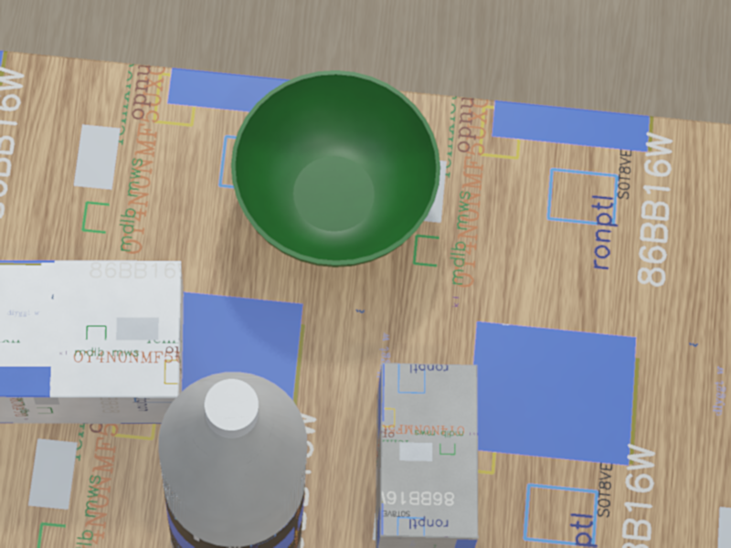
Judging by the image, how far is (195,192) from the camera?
71.07 inches

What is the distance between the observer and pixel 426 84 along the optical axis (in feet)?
8.533

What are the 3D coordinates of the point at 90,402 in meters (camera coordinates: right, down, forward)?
(-0.183, 0.086, 1.697)

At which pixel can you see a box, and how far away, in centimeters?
(427, 456), 166.7 centimeters

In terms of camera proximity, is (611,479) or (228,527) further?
(611,479)

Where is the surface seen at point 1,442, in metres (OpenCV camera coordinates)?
(-0.248, 0.115, 1.738)

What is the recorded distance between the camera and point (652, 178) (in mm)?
1822

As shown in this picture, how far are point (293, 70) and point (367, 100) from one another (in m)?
0.812

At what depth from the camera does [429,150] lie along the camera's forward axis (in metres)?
1.772

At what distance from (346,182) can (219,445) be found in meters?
0.399

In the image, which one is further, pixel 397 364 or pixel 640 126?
pixel 640 126

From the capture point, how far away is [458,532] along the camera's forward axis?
5.414 feet

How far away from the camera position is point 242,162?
5.813 feet

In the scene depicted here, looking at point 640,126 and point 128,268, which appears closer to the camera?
point 128,268

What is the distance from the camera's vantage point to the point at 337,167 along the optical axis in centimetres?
181.1

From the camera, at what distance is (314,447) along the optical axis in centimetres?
174.5

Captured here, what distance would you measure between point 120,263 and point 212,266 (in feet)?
0.296

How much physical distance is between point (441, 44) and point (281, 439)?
119.5 centimetres
